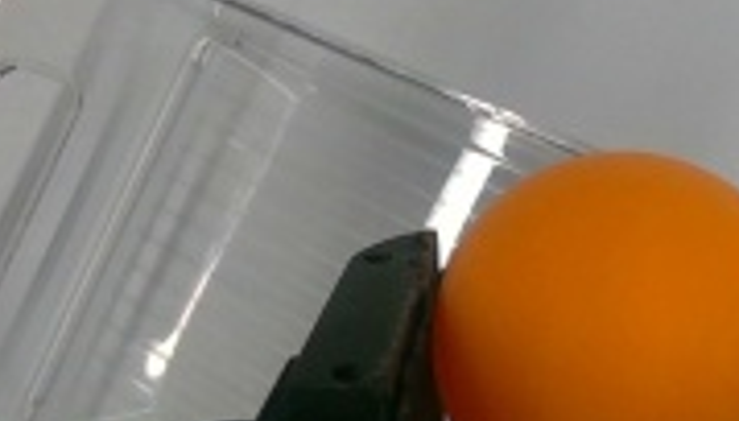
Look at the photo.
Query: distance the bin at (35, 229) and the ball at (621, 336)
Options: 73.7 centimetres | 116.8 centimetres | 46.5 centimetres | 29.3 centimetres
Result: 29.3 centimetres
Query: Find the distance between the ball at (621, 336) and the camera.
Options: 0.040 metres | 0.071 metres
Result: 0.071 metres
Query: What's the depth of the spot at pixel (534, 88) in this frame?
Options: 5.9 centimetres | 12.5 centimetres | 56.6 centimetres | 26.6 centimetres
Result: 26.6 centimetres
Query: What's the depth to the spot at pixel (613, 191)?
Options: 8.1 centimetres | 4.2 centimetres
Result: 8.1 centimetres
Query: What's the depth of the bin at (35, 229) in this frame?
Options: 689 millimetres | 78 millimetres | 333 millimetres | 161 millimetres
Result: 333 millimetres
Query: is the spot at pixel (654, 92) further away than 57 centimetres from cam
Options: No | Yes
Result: No
